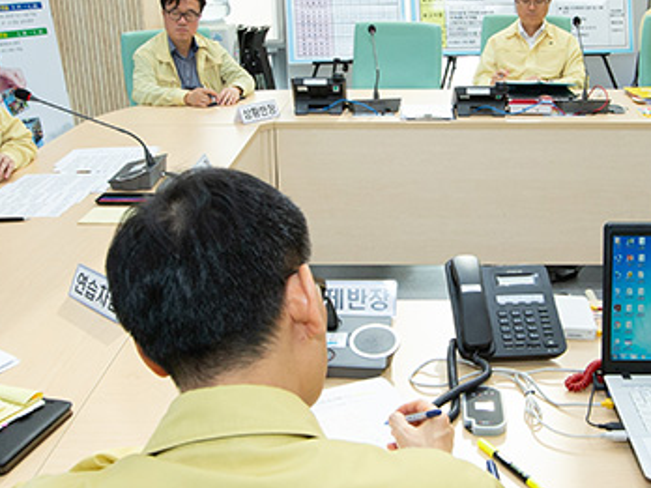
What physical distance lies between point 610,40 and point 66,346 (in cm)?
463

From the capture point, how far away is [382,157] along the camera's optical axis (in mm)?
2892

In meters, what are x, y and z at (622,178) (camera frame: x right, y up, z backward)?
(1.20, 0.26, -2.80)

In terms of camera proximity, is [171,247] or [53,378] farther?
[53,378]

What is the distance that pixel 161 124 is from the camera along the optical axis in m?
3.07

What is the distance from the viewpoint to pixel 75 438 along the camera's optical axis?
45.0 inches

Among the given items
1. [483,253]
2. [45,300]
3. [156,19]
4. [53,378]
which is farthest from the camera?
[156,19]

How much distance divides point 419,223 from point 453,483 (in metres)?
2.39

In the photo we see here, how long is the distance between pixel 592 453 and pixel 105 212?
1.44 metres

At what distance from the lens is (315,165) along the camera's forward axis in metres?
2.96

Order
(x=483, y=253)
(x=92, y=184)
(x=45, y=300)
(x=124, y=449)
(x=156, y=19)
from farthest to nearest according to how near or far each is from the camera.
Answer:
(x=156, y=19) → (x=483, y=253) → (x=92, y=184) → (x=45, y=300) → (x=124, y=449)

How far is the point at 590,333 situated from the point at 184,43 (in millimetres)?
2787

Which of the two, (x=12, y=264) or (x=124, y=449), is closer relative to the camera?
(x=124, y=449)

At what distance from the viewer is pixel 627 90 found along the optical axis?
3.29 meters

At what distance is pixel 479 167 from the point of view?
2.84 meters

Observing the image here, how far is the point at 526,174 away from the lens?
2.83m

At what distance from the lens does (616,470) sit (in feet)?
3.37

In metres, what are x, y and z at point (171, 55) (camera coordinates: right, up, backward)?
(-0.75, 0.94, -3.65)

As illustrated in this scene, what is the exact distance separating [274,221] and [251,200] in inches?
1.3

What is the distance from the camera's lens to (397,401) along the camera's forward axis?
1.19 m

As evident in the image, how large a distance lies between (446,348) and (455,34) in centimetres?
399

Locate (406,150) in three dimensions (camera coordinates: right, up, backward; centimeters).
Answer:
(33, 38, -286)

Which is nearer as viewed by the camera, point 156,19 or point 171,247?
point 171,247
